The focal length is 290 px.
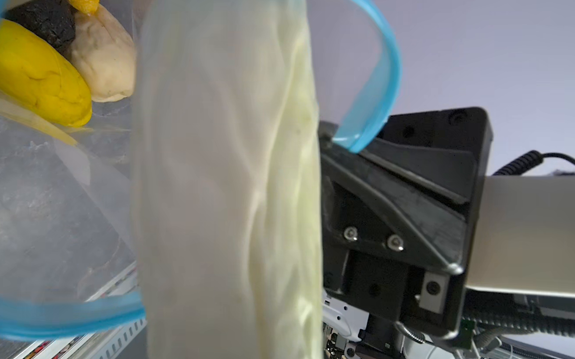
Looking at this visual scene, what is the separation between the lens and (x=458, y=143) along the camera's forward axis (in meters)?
0.15

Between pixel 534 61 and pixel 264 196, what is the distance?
2.195ft

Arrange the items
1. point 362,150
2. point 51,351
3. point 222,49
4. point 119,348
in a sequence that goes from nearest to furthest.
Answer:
point 222,49 → point 362,150 → point 51,351 → point 119,348

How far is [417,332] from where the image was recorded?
5.65 inches

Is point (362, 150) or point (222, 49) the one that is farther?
point (362, 150)

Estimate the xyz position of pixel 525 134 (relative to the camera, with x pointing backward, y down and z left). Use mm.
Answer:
(-601, -71, -416)

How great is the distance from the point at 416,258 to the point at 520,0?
0.58 meters

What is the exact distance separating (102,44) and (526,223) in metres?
0.33

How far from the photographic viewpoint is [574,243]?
0.13 meters

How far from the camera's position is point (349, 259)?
16.0 cm

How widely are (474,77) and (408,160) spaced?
1.866 feet

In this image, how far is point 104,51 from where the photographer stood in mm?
264

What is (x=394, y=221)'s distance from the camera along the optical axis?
119mm

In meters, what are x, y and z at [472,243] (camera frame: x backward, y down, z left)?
(-0.145, 0.028, -0.082)

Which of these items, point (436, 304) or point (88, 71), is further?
point (88, 71)

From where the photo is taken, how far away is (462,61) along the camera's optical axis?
1.913 feet

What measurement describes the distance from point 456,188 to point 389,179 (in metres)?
0.04

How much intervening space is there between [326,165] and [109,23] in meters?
0.29

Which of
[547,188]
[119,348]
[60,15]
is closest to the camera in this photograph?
[547,188]

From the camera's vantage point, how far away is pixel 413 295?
0.15 metres

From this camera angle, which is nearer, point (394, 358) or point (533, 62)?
point (394, 358)

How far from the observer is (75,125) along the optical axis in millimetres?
258

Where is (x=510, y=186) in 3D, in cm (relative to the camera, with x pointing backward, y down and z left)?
(-14.7, 0.4, -9.7)
